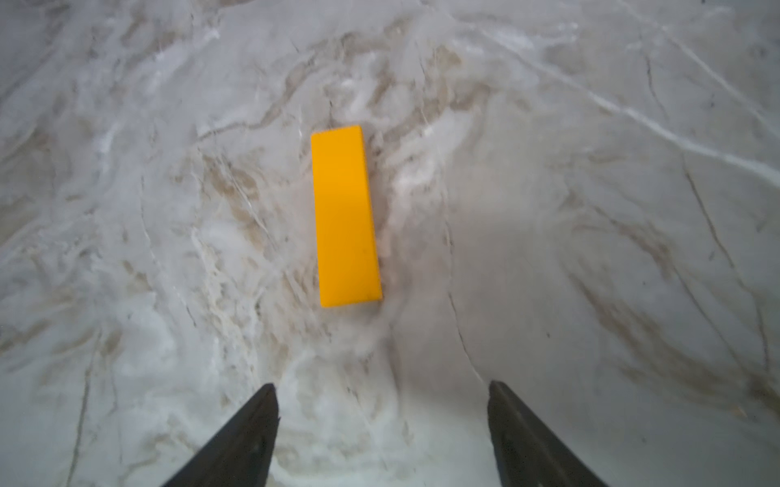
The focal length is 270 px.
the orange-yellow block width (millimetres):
29
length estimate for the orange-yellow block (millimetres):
89
